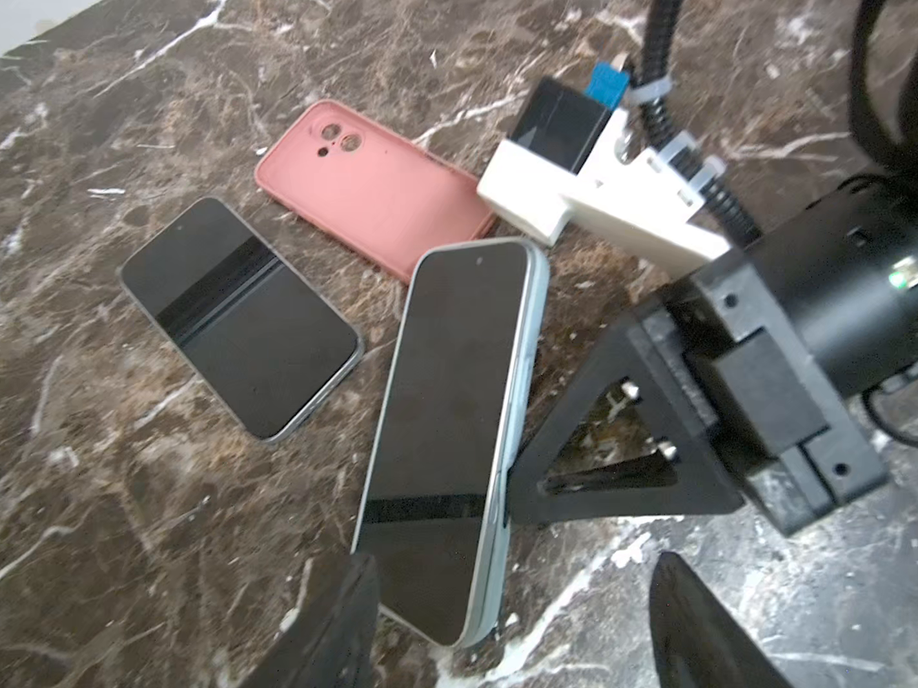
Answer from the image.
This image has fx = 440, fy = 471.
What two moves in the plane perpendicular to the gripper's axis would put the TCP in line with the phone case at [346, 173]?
102 mm to the left, 49 mm up
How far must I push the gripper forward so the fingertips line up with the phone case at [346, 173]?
232 mm
